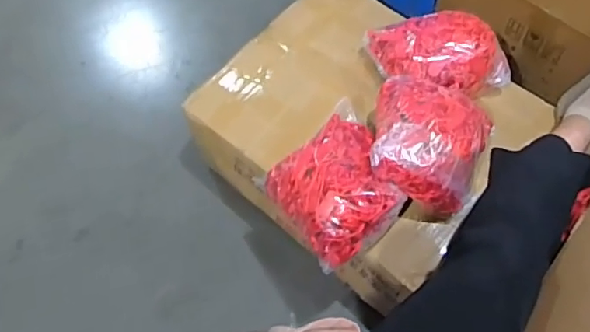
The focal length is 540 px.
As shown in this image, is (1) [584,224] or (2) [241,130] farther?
(2) [241,130]

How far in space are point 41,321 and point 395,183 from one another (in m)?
0.813

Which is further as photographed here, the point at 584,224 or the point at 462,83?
the point at 462,83

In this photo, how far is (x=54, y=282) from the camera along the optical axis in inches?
46.95

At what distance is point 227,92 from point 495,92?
0.511 metres

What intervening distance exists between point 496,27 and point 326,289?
0.658m

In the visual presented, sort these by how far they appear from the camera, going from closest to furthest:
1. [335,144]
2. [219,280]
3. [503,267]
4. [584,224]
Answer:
[503,267]
[584,224]
[335,144]
[219,280]

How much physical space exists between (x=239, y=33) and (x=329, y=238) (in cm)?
83.8

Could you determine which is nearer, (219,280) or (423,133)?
(423,133)

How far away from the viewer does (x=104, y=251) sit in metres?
1.212

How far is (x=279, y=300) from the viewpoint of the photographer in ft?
3.611

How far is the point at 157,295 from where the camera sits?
116.3 cm

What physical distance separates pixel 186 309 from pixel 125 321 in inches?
5.02

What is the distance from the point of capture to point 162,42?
4.935ft

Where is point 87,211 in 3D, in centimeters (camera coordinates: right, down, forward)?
(-46.3, 10.2, 125.1)

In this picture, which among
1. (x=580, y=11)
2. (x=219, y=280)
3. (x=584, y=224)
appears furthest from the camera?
(x=219, y=280)

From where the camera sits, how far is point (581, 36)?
998mm

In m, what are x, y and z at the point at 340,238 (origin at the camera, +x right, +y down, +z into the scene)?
(0.068, 0.108, 0.812)

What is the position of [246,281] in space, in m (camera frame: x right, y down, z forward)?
(-0.099, 0.238, 1.135)

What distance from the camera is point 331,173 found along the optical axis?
0.818 m

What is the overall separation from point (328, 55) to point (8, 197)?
789mm

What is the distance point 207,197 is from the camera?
1208 mm

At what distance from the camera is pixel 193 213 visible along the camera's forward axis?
3.943 ft
